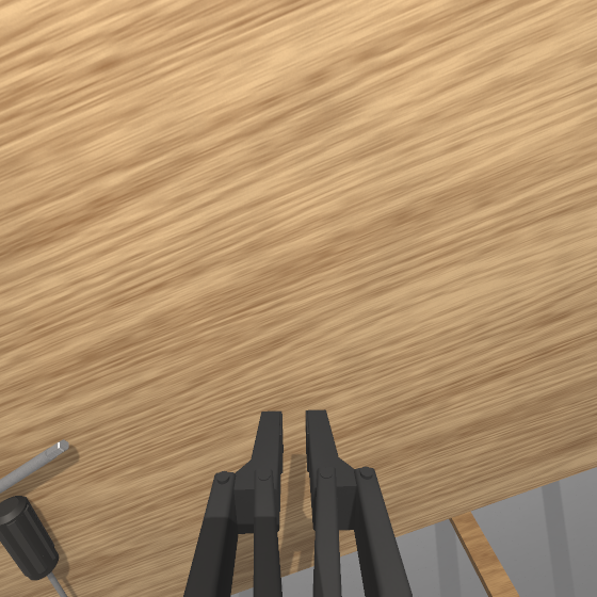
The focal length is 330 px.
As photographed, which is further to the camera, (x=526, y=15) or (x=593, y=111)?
(x=593, y=111)

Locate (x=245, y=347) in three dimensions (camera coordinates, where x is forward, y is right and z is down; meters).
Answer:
(0.188, -0.030, 0.028)

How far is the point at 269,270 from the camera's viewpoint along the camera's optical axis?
16.9 cm

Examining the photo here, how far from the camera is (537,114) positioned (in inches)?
5.97

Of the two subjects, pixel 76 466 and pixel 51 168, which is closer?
pixel 51 168

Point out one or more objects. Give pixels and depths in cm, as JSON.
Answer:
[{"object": "screwdriver", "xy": [28, 541], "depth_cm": 21.4}]

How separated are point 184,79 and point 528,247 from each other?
7.40 inches

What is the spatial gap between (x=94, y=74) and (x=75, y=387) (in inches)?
6.12

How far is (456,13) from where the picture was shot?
131 millimetres

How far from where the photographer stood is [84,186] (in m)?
0.141

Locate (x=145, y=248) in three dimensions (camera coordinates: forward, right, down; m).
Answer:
(0.156, -0.072, -0.023)

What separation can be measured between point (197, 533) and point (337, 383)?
0.175 meters

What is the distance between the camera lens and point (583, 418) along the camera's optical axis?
0.846 feet

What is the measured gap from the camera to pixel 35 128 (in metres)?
0.130

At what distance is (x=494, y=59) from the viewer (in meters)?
0.139

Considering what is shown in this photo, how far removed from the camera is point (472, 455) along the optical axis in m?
0.261

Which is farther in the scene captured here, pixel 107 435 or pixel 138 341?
pixel 107 435

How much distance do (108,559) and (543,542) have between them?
110.43 inches
